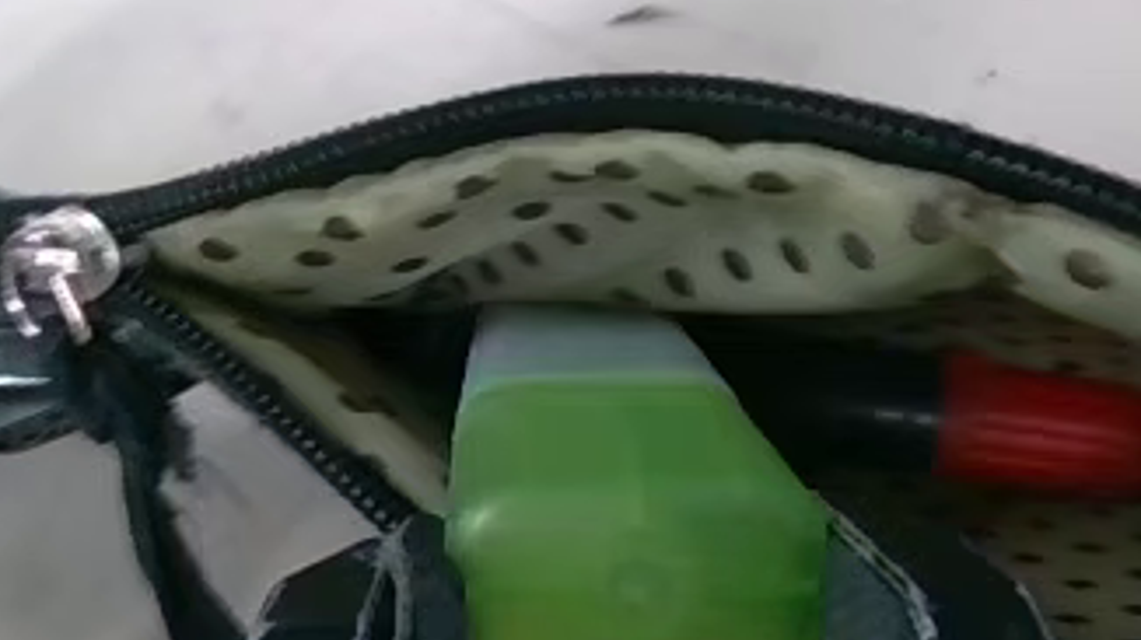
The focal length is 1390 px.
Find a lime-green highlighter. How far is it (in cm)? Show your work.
Pixel: (635, 536)
Endpoints: (449, 519), (824, 519)
Size in pixels = 824 - 449 = 375 px
Actual size ≈ 2.5 cm
Depth = focal length × actual size / size in pixels = 1390 × 2.5 / 375 = 9.3 cm
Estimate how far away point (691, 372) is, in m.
0.106
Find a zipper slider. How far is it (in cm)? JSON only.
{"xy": [68, 257], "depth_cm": 12.4}
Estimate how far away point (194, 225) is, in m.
0.122
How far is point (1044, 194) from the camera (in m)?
0.101
